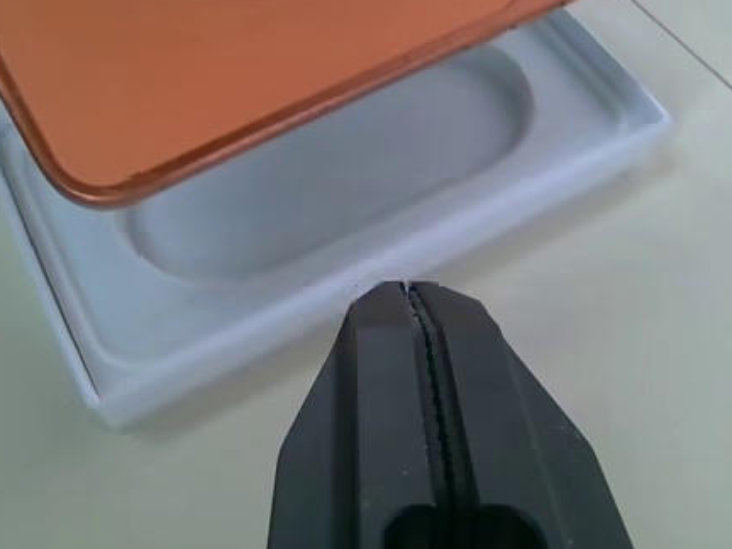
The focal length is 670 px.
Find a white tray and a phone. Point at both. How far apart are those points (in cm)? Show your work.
White tray: pixel (175, 288), depth ≈ 18.4 cm
Phone: pixel (129, 43), depth ≈ 13.6 cm
Offset across the image ≈ 5.2 cm
Depth offset = 18.4 − 13.6 = 4.8 cm
Total distance = √(offset across the image² + depth offset²) = √(5.2² + 4.8²) = 7.1 cm
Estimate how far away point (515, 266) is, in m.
0.20
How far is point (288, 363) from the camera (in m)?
0.18
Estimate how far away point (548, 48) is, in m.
0.24
